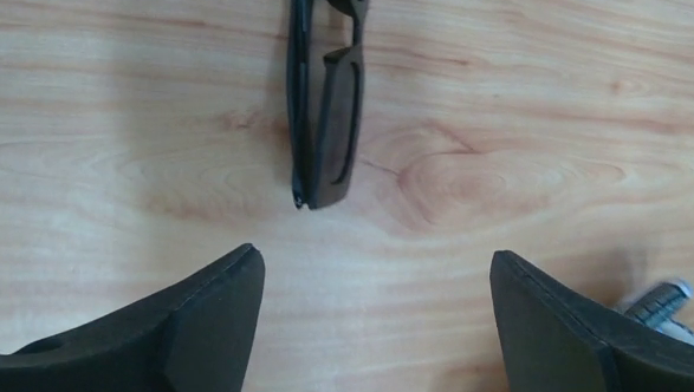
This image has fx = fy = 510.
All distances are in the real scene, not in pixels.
What's the length of the vector from the spot at pixel (572, 11) to the spot at pixel (591, 122)? -> Looks like 62 mm.
What's the additional depth of the spot at pixel (591, 122) compared with the spot at pixel (34, 12)? -> 94 mm more distance.
The spot at pixel (565, 295) and the spot at pixel (572, 11): which one is nearer to the camera? -> The spot at pixel (565, 295) is nearer.
What's the depth to the spot at pixel (215, 312)? -> Estimated at 109 mm.
Camera distance of the spot at pixel (654, 33)? -> 286 mm, roughly.
What depth would a depth sensor at the camera report for the spot at pixel (67, 340)? -> Maybe 81 mm.
